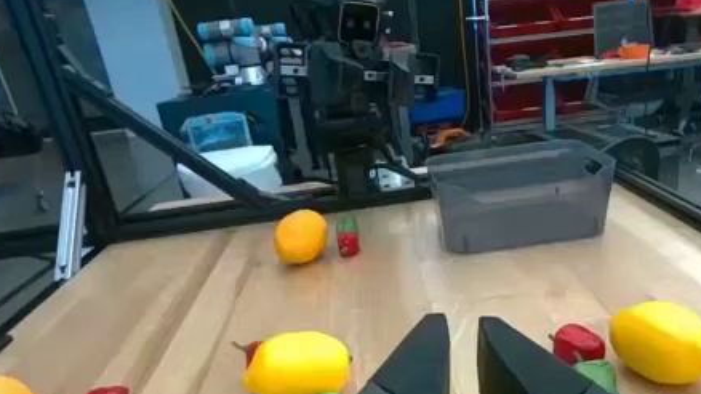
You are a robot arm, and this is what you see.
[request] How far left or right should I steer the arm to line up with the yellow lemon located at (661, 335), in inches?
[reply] With respect to the gripper tips, the lateral displacement of the yellow lemon located at (661, 335) is 5.6 in to the right.
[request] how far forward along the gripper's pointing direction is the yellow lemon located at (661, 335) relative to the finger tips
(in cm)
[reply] Projected onto the approach axis, the distance from the fingertips to the yellow lemon located at (661, 335) comes to 19.1 cm.
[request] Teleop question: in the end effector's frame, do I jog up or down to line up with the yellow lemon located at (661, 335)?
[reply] In the gripper's frame, the vertical direction toward the yellow lemon located at (661, 335) is down.
